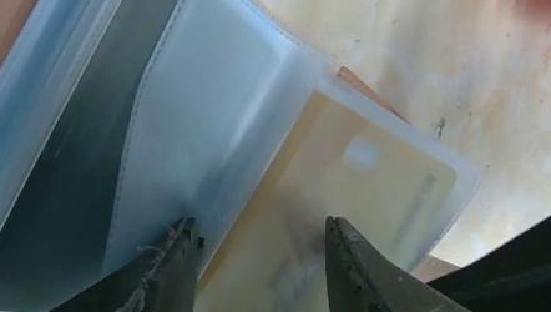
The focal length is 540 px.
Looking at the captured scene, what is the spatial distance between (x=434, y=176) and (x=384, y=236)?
0.074 feet

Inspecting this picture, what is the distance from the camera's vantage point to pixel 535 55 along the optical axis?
25.8 cm

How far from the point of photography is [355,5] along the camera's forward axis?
0.178 metres

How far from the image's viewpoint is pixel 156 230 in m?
0.148

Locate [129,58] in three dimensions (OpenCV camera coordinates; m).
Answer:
(-0.036, -0.024, 0.130)

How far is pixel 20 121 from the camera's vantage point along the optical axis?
11.9 centimetres

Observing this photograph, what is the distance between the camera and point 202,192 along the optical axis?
0.154 m

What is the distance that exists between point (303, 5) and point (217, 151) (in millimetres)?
52

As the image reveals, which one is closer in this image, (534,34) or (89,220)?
(89,220)

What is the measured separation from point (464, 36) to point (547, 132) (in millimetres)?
102

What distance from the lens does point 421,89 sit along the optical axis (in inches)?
8.29

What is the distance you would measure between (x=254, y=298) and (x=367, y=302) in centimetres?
7.2

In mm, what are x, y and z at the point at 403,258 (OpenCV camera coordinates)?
(37, 30, 155)

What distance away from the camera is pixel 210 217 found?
0.156m

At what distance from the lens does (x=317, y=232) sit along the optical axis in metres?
0.156

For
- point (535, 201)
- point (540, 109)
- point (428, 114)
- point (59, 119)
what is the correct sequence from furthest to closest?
1. point (535, 201)
2. point (540, 109)
3. point (428, 114)
4. point (59, 119)

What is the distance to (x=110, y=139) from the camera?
13.3 centimetres

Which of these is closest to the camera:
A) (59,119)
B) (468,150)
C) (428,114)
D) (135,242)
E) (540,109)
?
(59,119)

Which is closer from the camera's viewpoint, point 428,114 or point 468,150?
point 428,114

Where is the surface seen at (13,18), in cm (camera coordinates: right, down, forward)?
(-5.7, -3.0, 11.6)

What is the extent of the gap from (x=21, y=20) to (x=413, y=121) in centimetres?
14.7

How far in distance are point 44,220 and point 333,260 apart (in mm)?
70

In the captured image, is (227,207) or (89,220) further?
(227,207)
